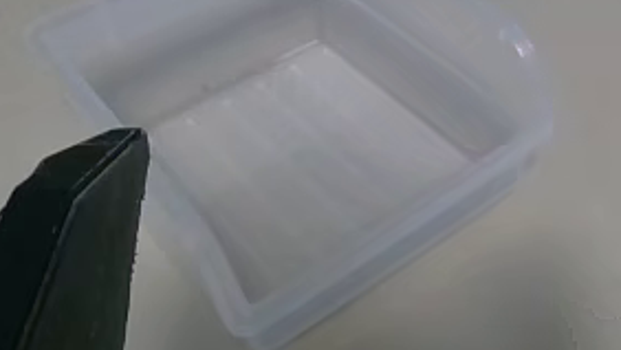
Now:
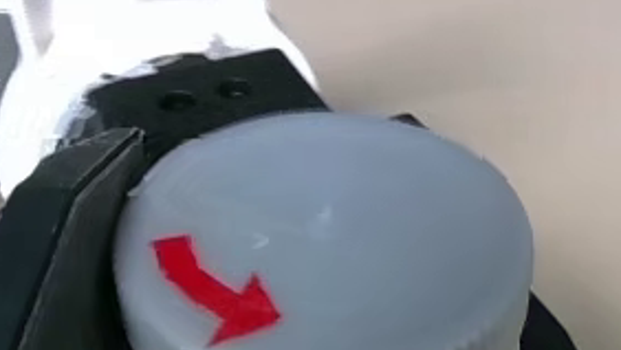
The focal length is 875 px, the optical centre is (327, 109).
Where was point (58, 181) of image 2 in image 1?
on the gripper
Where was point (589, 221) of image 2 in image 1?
out of view
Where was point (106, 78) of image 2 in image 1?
out of view
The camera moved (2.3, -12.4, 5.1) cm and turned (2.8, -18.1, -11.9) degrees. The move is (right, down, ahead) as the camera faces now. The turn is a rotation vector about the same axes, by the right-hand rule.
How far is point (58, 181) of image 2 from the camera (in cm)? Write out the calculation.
In image 1: it moves with the camera, so can't triangulate
Depth by eye ≈ 10.1 cm
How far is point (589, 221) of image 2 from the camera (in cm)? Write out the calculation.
In image 1: out of view, so can't triangulate
Depth by eye ≈ 31.3 cm
